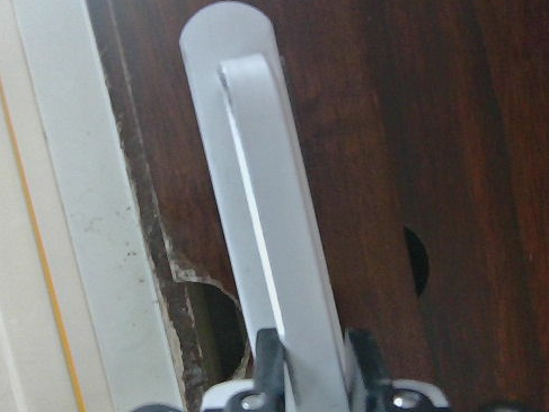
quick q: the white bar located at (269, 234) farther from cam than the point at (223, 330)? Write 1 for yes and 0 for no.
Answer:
0
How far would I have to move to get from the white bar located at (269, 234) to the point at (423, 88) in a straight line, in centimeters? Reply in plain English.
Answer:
Straight-line distance, the white bar located at (269, 234) to the point at (423, 88): 12 centimeters.
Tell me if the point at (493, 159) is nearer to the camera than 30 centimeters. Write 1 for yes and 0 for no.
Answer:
1
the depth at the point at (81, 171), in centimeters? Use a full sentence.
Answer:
The depth of the point at (81, 171) is 21 centimeters.
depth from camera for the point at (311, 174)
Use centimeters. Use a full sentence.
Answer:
The point at (311, 174) is at a depth of 17 centimeters.
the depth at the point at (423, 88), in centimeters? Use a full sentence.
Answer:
The camera sees the point at (423, 88) at a depth of 22 centimeters.
